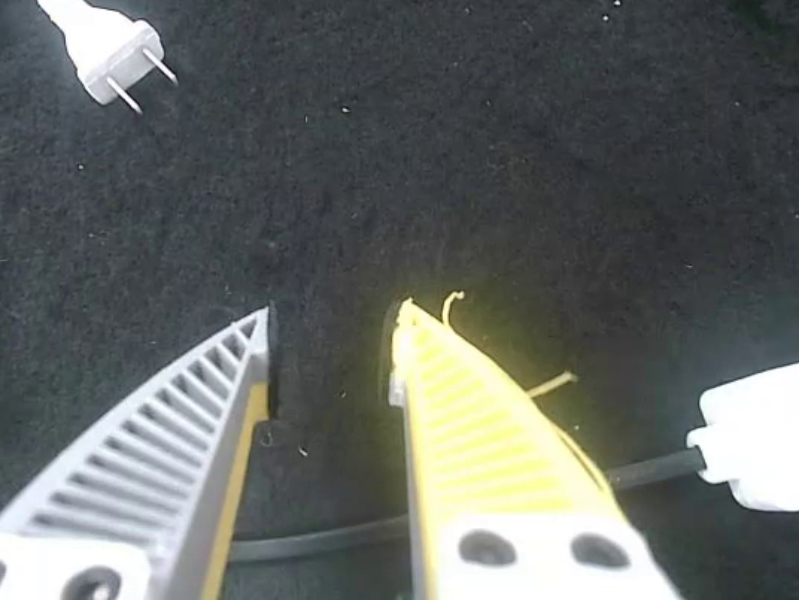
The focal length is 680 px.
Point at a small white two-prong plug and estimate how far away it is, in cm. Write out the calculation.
Location: (114, 51)
Edges: (73, 59), (143, 21)
Apparent size = √((143 − 73)² + (59 − 21)²) = 80 px
Real size ≈ 2.2 cm
Depth = focal length × real size ÷ apparent size = 680 × 2.2 ÷ 80 = 18.7 cm
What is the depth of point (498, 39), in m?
0.210
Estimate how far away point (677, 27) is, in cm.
21.2
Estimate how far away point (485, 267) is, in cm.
18.1
